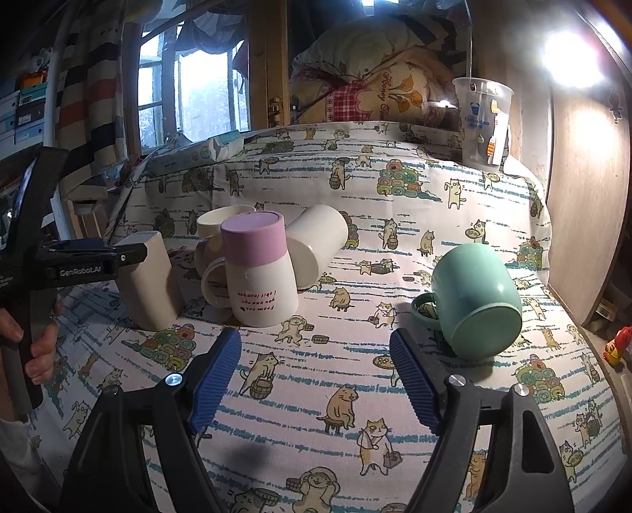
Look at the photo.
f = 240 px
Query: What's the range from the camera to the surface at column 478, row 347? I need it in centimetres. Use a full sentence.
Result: The surface at column 478, row 347 appears at a camera distance of 17.6 cm.
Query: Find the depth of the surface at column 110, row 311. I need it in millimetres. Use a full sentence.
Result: The surface at column 110, row 311 appears at a camera distance of 259 mm.
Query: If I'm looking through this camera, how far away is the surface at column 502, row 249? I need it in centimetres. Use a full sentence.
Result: From the viewpoint of this photo, the surface at column 502, row 249 is 33.9 cm away.
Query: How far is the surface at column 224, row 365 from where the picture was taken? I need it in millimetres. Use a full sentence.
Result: The surface at column 224, row 365 is at a depth of 87 mm.
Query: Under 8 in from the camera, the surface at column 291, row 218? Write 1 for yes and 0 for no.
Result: 0
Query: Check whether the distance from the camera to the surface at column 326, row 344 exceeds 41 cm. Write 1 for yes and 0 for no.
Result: 0
